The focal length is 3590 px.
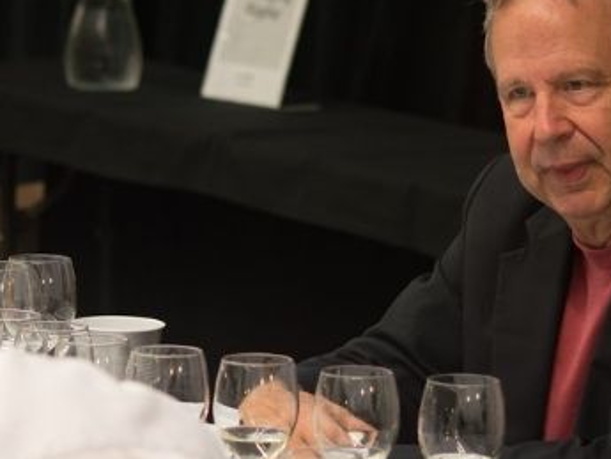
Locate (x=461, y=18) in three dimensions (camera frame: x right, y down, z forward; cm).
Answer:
(42, -57, 975)

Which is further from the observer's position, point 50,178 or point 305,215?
point 50,178

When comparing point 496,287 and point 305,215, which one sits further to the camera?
point 305,215

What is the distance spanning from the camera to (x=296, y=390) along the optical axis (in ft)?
14.1

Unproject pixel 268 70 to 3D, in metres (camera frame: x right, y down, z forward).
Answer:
(-0.09, -0.40, 9.02)

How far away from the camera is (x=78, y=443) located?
2857 mm

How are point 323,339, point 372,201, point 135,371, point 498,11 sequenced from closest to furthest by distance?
point 135,371, point 498,11, point 372,201, point 323,339

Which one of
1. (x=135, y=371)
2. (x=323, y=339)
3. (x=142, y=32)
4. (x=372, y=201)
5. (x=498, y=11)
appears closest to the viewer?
(x=135, y=371)

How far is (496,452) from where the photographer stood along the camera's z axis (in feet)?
13.6

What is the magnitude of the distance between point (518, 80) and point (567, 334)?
39cm

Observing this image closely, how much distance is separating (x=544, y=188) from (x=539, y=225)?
0.86ft

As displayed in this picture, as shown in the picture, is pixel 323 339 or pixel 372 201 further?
pixel 323 339

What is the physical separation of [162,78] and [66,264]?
485cm

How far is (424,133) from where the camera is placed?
341 inches

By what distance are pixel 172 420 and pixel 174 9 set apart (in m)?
8.67

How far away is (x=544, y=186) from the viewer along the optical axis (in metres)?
5.10

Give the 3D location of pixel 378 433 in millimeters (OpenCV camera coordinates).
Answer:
(84, 237, 4170)

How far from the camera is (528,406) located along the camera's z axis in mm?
5153

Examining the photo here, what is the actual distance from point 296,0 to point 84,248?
1395mm

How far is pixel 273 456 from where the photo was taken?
4.22m

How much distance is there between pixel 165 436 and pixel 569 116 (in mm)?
2191

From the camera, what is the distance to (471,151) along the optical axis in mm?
8209

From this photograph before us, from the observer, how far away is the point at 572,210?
5072 mm
